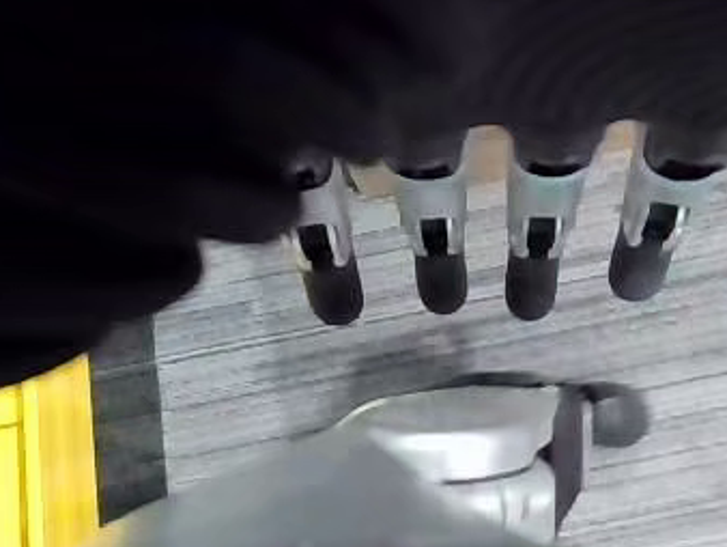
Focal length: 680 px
The estimated distance from the surface at (x=508, y=65) to the surface at (x=237, y=67) is 3.4 centimeters.
The distance from the camera to the surface at (x=463, y=87) is 8.6 centimeters.
The range from the camera to the surface at (x=237, y=67) is 6.4 centimeters.
The surface at (x=508, y=65) appears at a camera distance of 8.2 centimeters.
The nearer to the camera, of the surface at (x=435, y=240) and the surface at (x=444, y=281), is the surface at (x=435, y=240).
